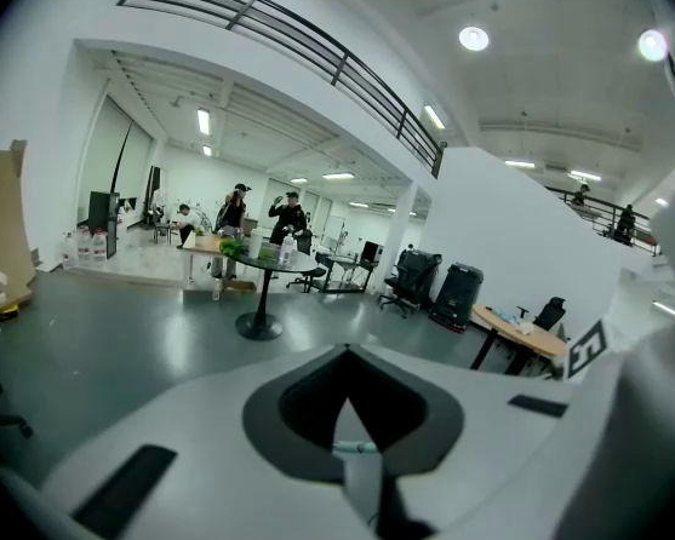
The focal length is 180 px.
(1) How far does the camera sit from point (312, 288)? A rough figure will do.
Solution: 133 in
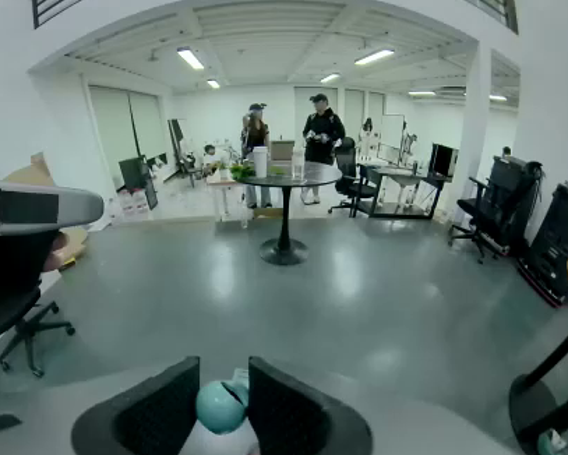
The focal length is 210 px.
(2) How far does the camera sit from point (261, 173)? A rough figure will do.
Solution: 55 in
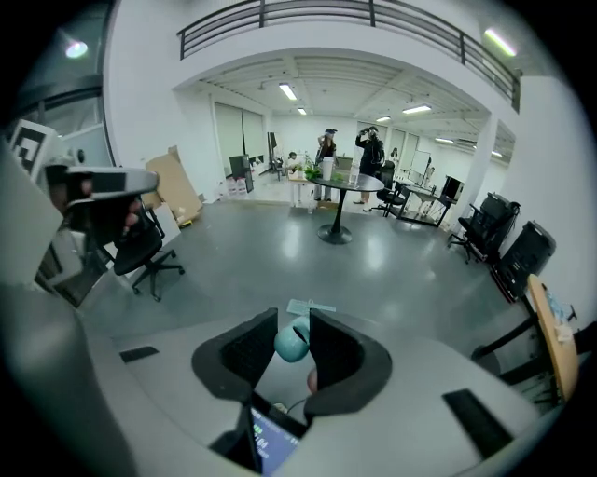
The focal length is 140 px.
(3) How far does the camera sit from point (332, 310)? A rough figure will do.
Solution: 39 in
